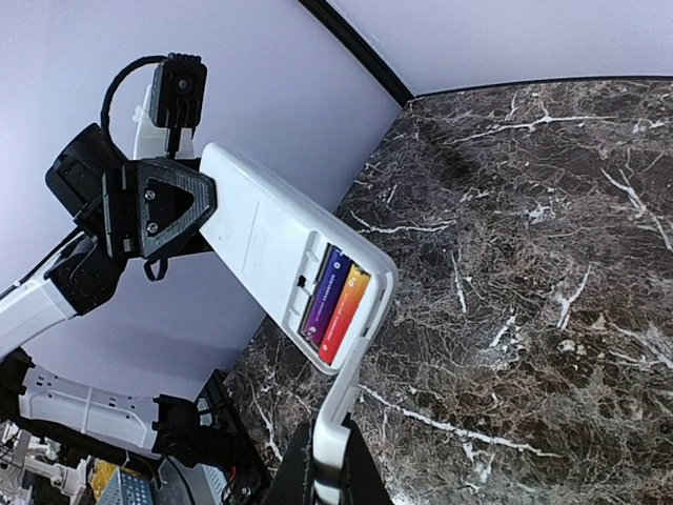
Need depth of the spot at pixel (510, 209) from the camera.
15.4 inches
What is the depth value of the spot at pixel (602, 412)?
8.4 inches
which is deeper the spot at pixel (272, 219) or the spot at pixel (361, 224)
the spot at pixel (361, 224)
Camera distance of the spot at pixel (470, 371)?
12.9 inches
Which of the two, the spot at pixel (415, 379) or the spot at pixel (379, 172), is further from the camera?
the spot at pixel (379, 172)
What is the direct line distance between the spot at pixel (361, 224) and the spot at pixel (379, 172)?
4.8 inches
